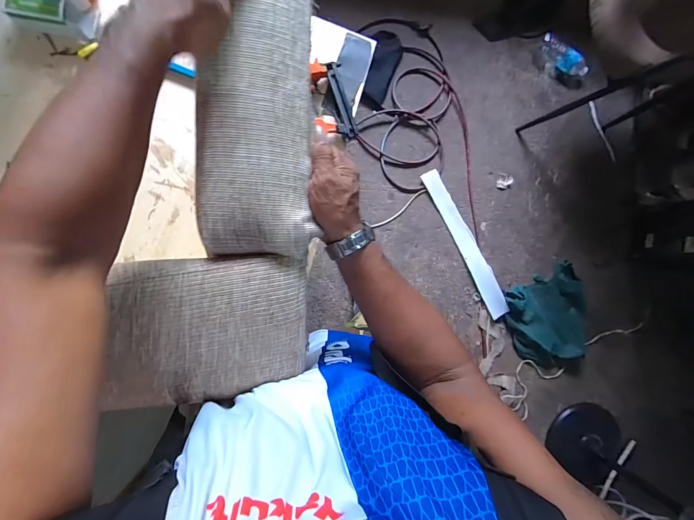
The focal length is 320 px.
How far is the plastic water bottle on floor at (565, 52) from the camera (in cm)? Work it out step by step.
Opposite edges: (541, 45), (586, 73)
Actual size: about 23.9 cm
Apparent size = sqrt((586 - 541)^2 + (73 - 45)^2) = 53 px
Distance = focal length * actual size / apparent size = 320 * 23.9 / 53 = 144.3 cm
